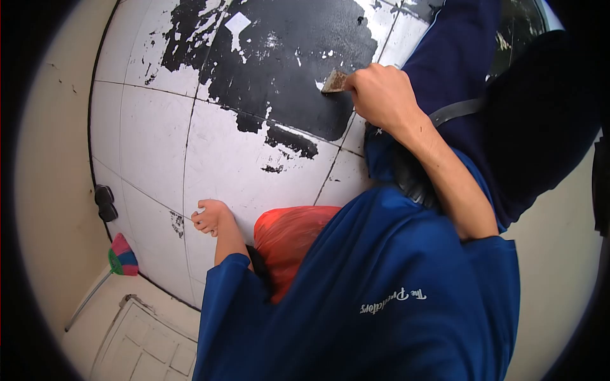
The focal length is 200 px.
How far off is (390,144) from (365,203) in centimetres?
10.6

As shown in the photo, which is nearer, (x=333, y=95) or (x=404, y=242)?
(x=404, y=242)

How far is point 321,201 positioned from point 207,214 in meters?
0.34

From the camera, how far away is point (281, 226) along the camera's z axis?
16.82 inches

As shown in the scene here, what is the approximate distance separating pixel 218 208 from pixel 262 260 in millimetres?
206

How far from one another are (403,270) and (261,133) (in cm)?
40.9

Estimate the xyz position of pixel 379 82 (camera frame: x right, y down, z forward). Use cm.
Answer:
(8.0, -12.4, 19.8)

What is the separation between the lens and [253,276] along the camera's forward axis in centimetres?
30.2

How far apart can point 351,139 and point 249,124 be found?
247mm

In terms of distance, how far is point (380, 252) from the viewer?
19.1 cm

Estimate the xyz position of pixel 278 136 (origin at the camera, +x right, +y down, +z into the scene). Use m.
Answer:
(-0.080, -0.120, 0.446)

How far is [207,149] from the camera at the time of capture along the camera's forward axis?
0.47 metres

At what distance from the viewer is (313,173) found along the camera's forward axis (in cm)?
48.1

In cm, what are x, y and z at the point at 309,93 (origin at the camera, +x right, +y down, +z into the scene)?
(-0.5, -20.8, 39.9)

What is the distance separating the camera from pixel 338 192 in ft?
1.64

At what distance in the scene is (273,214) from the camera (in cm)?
49.9

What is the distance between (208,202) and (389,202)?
48.6cm

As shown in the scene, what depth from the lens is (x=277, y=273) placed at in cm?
35.8

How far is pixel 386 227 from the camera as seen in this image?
217 mm
